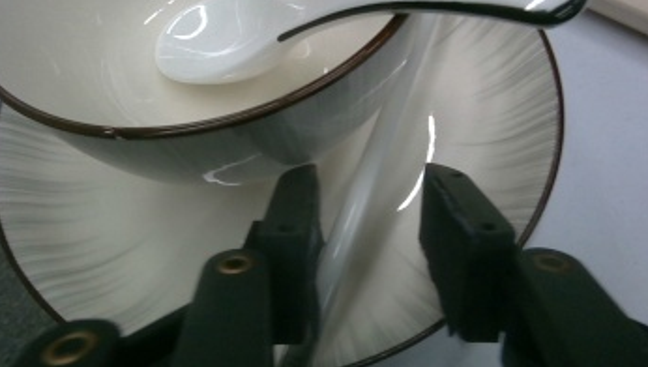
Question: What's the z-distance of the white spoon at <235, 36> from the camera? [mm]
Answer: 138

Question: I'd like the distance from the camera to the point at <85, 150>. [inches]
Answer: 3.5

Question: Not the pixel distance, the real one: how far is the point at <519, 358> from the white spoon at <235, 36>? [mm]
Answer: 124

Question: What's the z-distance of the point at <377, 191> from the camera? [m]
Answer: 0.139

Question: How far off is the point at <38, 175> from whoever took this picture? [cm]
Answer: 13.1

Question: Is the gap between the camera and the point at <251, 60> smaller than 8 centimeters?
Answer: No

